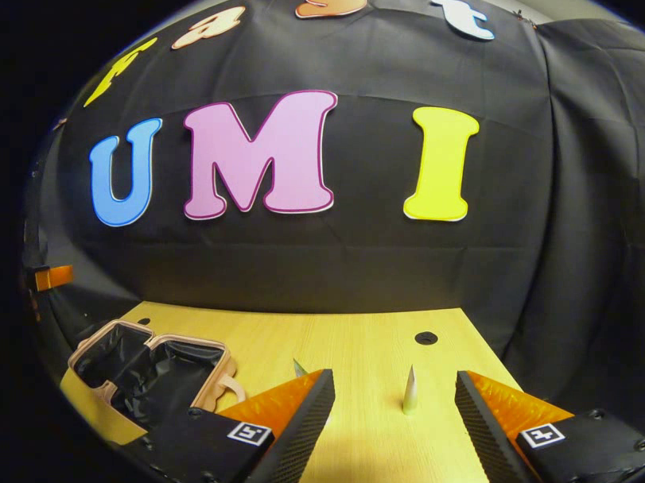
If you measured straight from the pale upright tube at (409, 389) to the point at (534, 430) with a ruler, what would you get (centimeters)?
30.7 centimetres
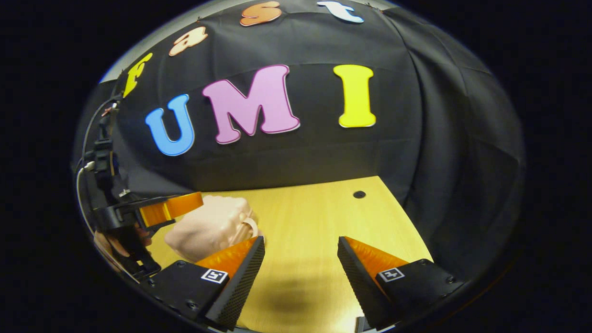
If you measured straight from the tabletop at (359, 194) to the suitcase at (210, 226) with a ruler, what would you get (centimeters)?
56.1 centimetres
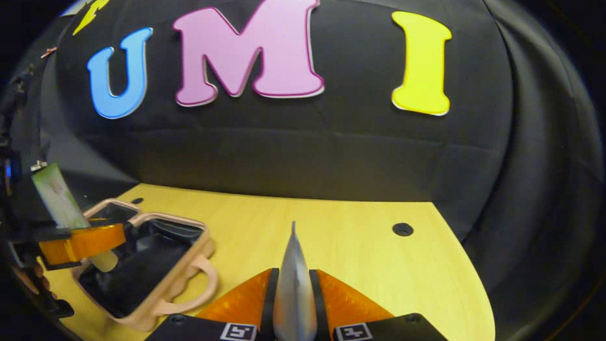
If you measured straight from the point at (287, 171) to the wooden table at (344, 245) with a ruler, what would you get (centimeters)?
25.3 centimetres
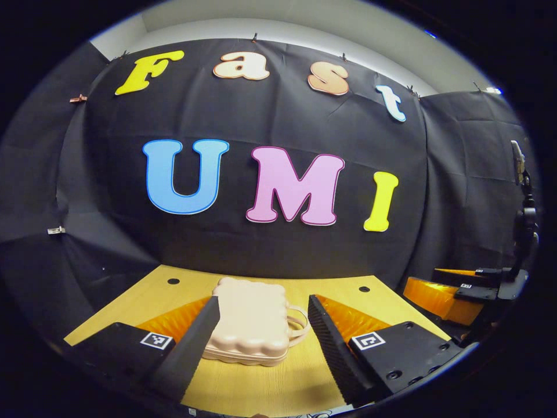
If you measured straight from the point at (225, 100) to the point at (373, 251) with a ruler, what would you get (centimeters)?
105.4 centimetres
